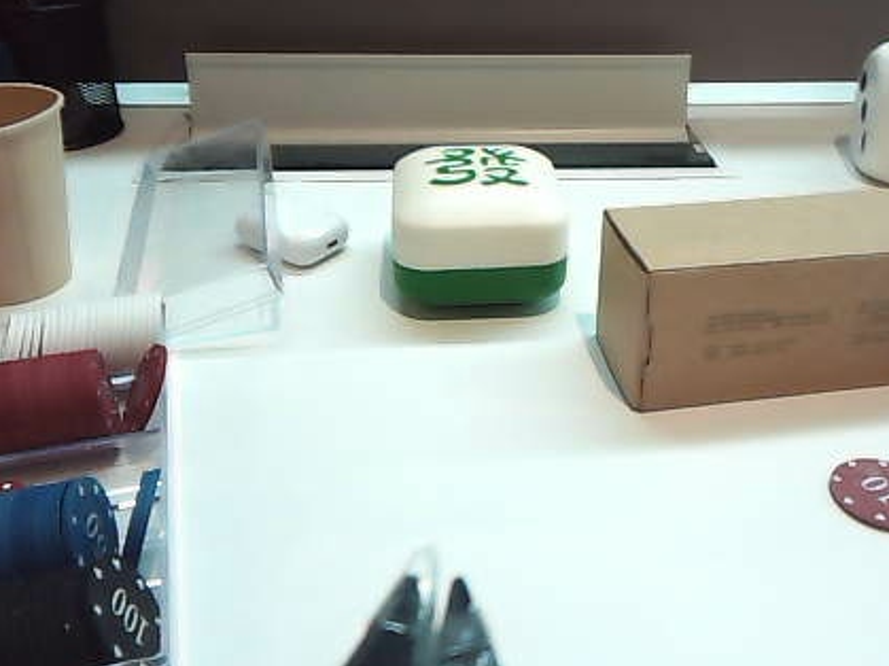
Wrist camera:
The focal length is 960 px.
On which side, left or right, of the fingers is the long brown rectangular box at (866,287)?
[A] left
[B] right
[B] right
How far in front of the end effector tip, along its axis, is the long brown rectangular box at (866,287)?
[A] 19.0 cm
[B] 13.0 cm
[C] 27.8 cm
[C] 27.8 cm
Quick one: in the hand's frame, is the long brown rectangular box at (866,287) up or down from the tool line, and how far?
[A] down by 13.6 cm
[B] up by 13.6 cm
[A] down by 13.6 cm
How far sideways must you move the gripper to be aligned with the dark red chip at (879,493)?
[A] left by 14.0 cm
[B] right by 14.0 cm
[B] right by 14.0 cm
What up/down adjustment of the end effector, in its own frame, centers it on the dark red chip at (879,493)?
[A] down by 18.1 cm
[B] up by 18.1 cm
[A] down by 18.1 cm
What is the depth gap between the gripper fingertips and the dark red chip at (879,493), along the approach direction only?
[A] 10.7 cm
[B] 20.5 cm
[B] 20.5 cm
